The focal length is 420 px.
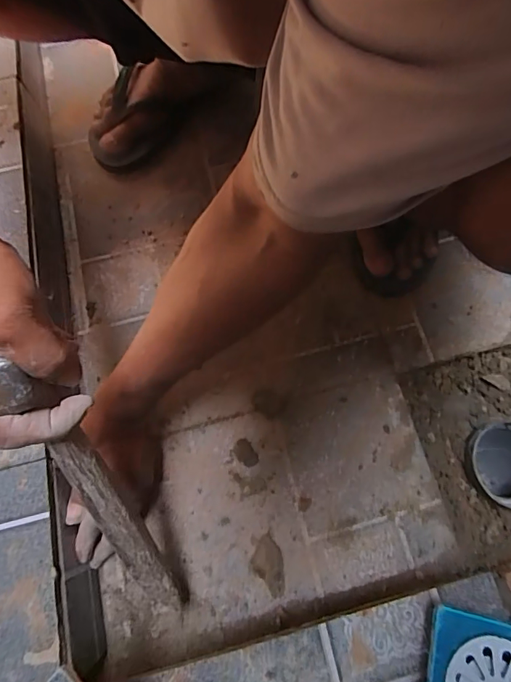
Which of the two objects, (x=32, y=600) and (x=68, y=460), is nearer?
(x=68, y=460)

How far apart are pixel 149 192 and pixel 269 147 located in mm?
433

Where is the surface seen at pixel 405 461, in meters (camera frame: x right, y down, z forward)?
(0.172, 0.137, 0.476)

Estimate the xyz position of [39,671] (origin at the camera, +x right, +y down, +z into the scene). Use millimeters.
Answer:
(-179, 276, 377)

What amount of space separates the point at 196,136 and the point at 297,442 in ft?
1.49

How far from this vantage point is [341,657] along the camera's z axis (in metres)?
0.36

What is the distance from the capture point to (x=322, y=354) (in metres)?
0.52

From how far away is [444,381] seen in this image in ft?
1.69

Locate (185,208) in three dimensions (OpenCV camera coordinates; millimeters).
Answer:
(-95, -184, 581)

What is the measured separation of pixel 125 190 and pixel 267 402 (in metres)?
0.36

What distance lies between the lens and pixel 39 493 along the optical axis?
1.367 ft

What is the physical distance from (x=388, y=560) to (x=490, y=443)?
210mm

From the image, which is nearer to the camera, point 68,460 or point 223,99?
point 68,460

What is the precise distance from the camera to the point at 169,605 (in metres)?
0.39

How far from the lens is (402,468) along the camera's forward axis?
1.557 feet

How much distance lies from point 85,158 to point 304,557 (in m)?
0.60

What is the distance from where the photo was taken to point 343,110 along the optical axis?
15.6cm

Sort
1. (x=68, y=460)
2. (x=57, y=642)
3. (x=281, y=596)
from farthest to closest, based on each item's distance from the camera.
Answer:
(x=281, y=596), (x=57, y=642), (x=68, y=460)

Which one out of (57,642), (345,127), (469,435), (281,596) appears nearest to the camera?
(345,127)

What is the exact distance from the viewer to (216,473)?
0.49 metres

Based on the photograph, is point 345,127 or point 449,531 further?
point 449,531

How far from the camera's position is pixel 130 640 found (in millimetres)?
447

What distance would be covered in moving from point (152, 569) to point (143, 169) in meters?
0.50
